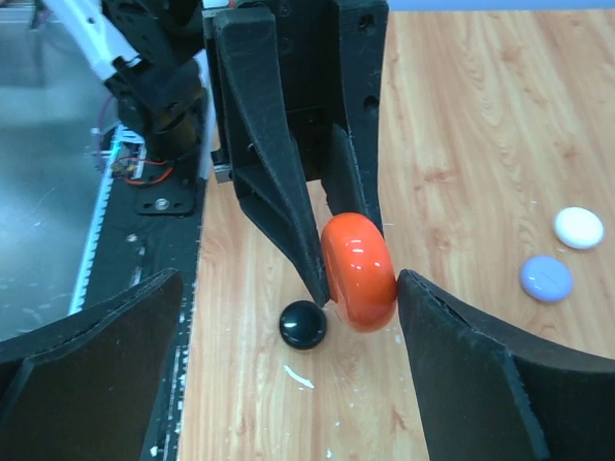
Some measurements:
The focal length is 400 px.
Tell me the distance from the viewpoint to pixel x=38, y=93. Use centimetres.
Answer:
Relative to the camera, pixel x=38, y=93 sits at a depth of 55.7 centimetres.
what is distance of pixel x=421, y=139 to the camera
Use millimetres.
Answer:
Pixel x=421, y=139 appears at a camera distance of 526 millimetres.
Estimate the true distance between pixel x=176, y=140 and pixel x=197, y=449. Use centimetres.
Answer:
The estimated distance from pixel x=197, y=449 to pixel x=176, y=140 is 32.1 centimetres.
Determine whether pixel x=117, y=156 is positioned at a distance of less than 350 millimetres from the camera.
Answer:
No
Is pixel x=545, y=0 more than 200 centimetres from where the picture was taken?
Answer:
No
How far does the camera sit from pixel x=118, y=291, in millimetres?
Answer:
Looking through the camera, pixel x=118, y=291 is about 427 millimetres away.
